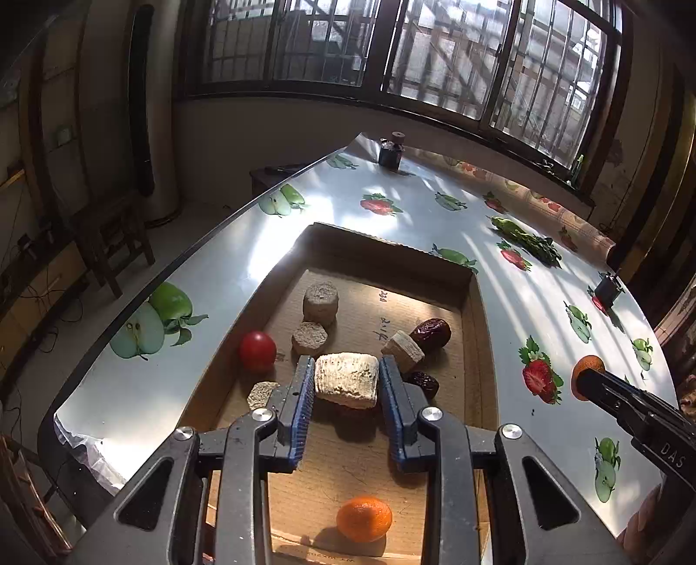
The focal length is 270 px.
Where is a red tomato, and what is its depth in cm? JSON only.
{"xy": [257, 348], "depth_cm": 18.7}
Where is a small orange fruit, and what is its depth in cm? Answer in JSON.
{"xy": [363, 518], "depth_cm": 11.4}
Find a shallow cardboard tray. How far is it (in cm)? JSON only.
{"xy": [392, 287], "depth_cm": 29.7}
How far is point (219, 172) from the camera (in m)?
1.523
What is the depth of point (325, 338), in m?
0.215
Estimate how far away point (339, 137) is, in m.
1.224
